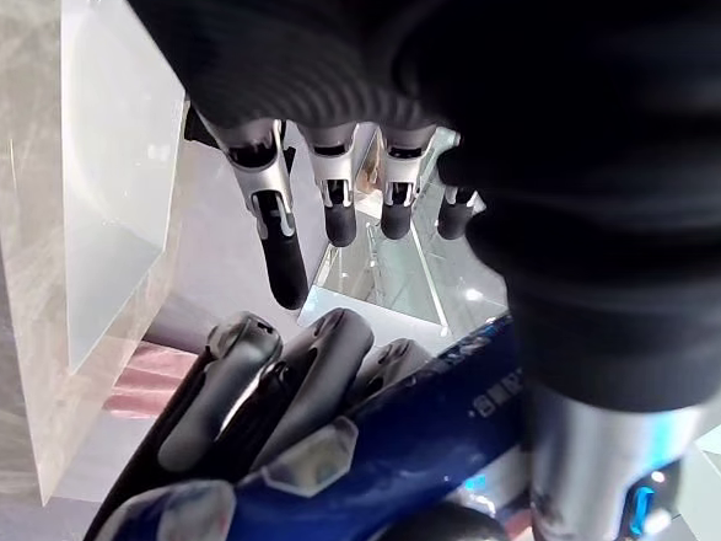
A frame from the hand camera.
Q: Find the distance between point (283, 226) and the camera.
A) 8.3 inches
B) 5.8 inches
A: B
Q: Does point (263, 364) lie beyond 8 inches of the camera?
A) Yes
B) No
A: B
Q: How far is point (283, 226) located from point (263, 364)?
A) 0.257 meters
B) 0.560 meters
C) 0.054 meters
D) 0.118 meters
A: C
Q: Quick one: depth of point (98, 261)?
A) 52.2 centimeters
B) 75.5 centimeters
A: A
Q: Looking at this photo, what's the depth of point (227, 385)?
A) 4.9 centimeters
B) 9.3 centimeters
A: B
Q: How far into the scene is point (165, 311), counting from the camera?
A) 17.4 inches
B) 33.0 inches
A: B
